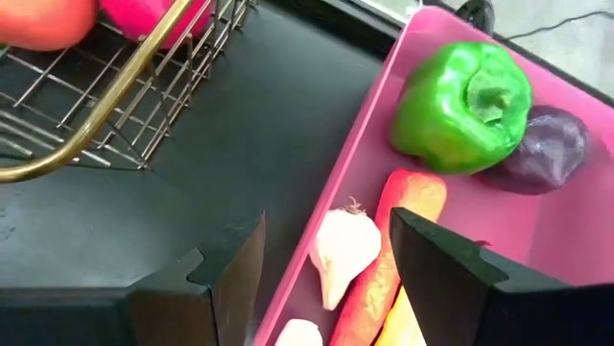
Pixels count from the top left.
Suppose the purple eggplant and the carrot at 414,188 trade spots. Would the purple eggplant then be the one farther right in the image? No
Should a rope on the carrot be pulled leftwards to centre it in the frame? Yes
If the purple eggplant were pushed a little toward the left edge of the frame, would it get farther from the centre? No
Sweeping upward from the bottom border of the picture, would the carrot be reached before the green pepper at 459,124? Yes
